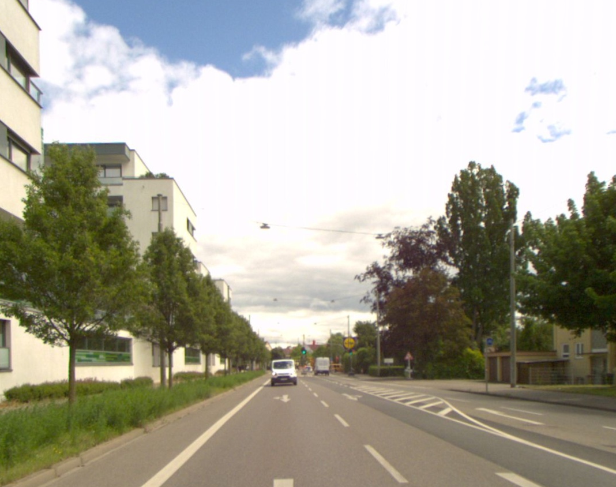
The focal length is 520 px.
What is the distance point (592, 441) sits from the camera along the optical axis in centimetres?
1052

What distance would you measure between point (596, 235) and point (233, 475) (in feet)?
82.3

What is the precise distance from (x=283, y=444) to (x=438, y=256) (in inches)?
2401

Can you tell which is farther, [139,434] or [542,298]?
[542,298]

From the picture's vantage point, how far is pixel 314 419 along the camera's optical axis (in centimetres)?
1462

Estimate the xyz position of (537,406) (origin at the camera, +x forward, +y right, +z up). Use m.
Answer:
(19.86, 8.93, -6.30)

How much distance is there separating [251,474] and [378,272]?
68456 millimetres

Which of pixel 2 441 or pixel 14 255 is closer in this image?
pixel 2 441

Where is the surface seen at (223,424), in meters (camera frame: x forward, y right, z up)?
(14.17, -2.43, -5.09)

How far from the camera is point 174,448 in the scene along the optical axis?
33.2 ft

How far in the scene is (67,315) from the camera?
39.9 ft

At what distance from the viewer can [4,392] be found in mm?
21617

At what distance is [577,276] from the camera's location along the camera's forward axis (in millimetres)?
24420

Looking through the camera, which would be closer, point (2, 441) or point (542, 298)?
point (2, 441)

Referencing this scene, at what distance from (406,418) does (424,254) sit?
5857 cm

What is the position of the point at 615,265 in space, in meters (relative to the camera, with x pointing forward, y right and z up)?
(22.91, 12.89, -1.04)

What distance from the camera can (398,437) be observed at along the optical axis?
10864 millimetres

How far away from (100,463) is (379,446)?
525 centimetres

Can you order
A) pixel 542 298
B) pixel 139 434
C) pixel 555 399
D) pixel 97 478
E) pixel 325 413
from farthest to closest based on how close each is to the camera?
pixel 542 298, pixel 555 399, pixel 325 413, pixel 139 434, pixel 97 478

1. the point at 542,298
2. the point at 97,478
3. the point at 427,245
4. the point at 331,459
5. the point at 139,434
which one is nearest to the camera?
the point at 97,478

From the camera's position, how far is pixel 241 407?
19517 mm

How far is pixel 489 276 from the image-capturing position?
7022 cm

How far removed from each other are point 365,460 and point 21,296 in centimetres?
848
